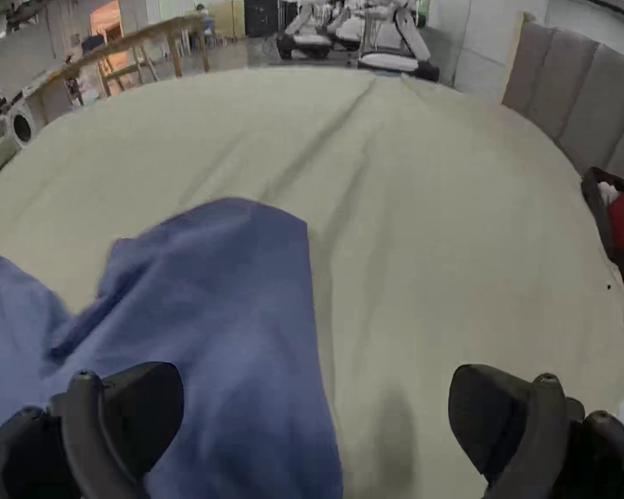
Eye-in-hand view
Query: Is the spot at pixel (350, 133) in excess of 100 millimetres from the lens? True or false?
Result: True.
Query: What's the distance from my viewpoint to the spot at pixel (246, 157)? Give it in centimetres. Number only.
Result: 26
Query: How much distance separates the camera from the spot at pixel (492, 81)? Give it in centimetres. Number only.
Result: 155
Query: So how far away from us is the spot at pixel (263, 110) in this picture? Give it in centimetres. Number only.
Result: 36
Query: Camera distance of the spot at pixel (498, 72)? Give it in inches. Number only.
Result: 56
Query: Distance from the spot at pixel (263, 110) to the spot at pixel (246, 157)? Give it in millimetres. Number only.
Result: 153
